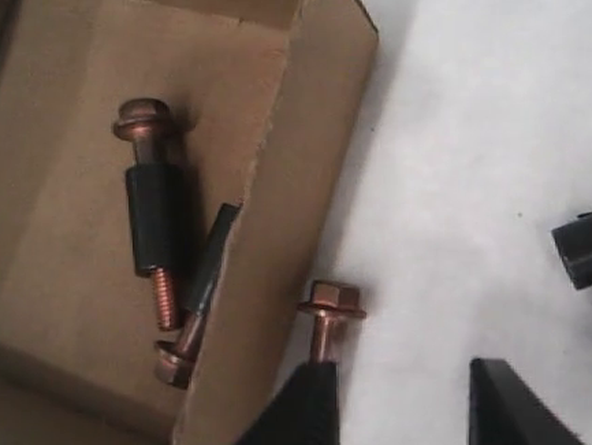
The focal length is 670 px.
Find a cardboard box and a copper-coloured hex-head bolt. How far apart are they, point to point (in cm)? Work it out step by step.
Cardboard box: at (235, 26), depth ≈ 23.2 cm
Copper-coloured hex-head bolt: at (332, 304), depth ≈ 19.3 cm
Difference across the image ≈ 9.8 cm
Depth difference = 23.2 − 19.3 = 3.9 cm
Distance = √(difference across the image² + depth difference²) = √(9.8² + 3.9²) = 10.5 cm
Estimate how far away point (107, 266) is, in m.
0.229
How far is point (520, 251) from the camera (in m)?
0.197
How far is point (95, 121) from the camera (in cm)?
24.0
